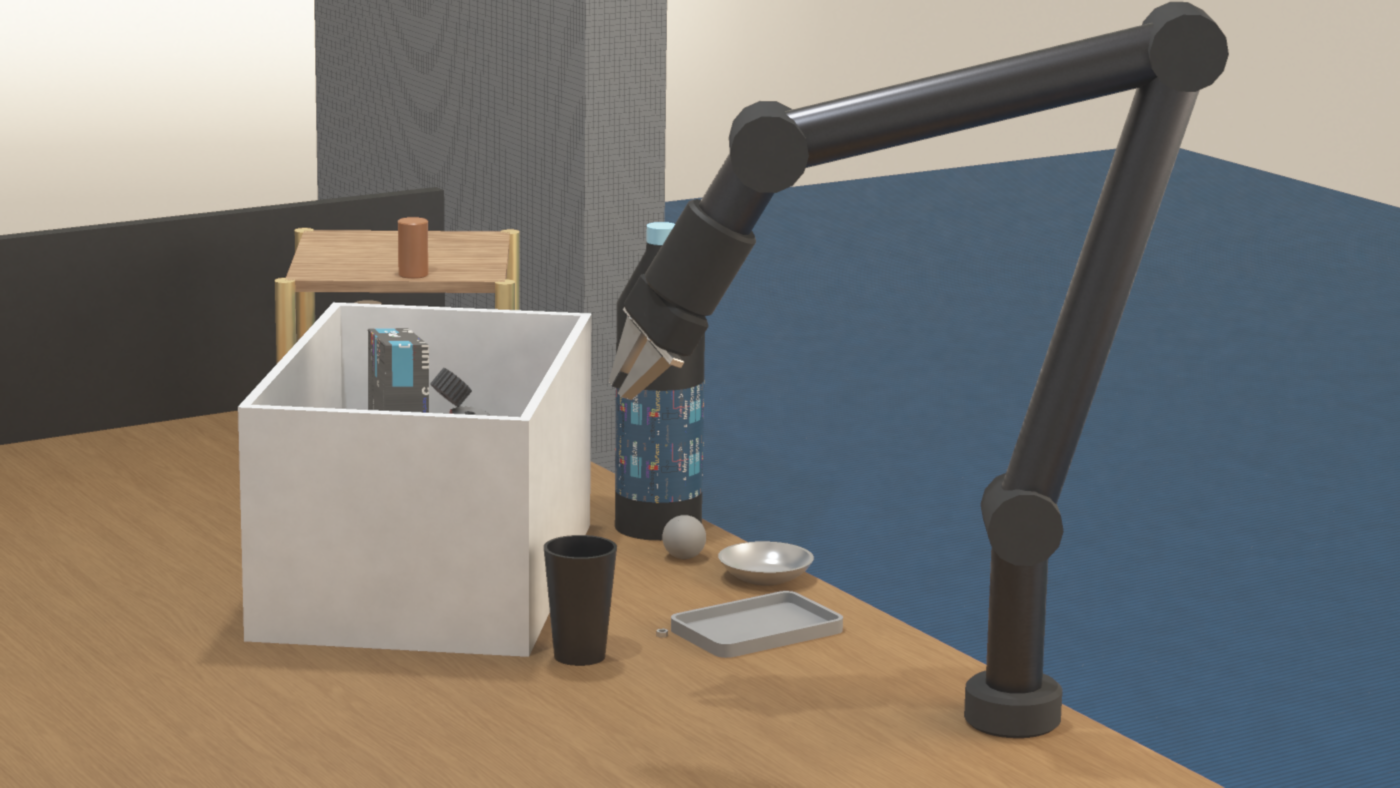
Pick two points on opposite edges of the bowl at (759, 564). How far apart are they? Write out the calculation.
True span ≈ 8.5 cm
Edges: (722, 564), (810, 564)
Span in the image = 810 - 722 = 88 px
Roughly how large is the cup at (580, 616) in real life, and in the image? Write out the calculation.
True span ≈ 11.7 cm
Edges: (580, 535), (580, 665)
Span in the image = 665 - 535 = 130 px
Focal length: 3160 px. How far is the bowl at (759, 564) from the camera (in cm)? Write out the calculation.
Distance from the camera = focal length × true span / span in the image = 3160 × 8.5 / 88 = 305.2 cm
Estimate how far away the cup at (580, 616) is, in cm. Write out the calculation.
Distance from the camera = focal length × true span / span in the image = 3160 × 11.7 / 130 = 284.4 cm
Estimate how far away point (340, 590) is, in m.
2.824
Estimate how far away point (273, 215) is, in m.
3.525
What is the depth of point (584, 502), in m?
3.137
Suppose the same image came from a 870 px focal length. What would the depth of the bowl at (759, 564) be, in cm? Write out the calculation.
Distance from the camera = focal length × true span / span in the image = 870 × 8.5 / 88 = 84.0 cm
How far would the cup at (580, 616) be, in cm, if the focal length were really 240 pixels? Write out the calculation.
Distance from the camera = focal length × true span / span in the image = 240 × 11.7 / 130 = 21.6 cm
